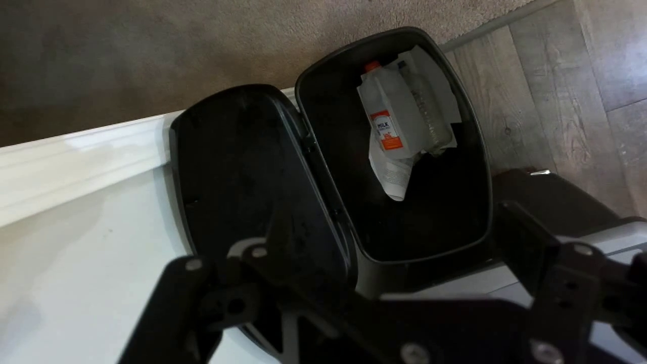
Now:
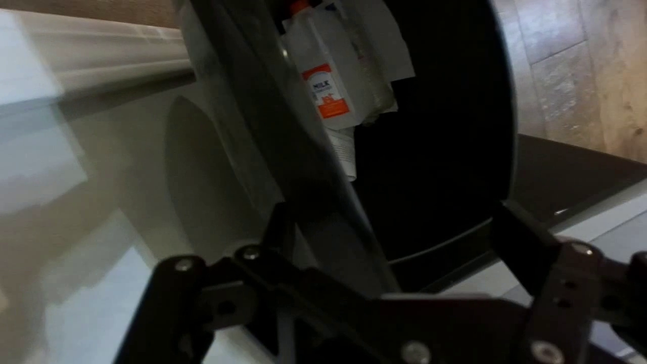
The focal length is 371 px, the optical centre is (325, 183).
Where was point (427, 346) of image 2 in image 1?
on the gripper
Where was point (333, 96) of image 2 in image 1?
[391, 134]
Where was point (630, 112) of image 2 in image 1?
out of view
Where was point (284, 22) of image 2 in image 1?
[362, 76]
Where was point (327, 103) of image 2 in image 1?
[387, 139]
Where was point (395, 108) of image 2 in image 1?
[454, 144]
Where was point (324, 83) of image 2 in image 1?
[385, 124]
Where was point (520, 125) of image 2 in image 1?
[592, 169]
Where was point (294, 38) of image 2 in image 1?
[366, 89]
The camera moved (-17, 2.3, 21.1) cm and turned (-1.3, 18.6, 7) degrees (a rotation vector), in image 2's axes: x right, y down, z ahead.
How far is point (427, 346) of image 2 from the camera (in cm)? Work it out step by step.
In image 1: it moves with the camera, so can't triangulate
Estimated depth ~ 7.0 cm
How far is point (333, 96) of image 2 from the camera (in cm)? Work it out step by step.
In image 1: (391, 134)
Lens distortion: small
Without the rotation = (391, 134) rotated by (1.3, -18.6, -7) degrees = (263, 125)
Parallax in x = 263 - 333 = -70 px
Pixels from centre = 263 - 325 = -62 px
Depth = (focal length * move right - pixels from centre * move ahead) / parallax = (371 * (-17) - (-62) * 21.1) / (-70) = (-6307 - (-1308.2)) / (-70) = -4998.8 / (-70) = 71.4 cm
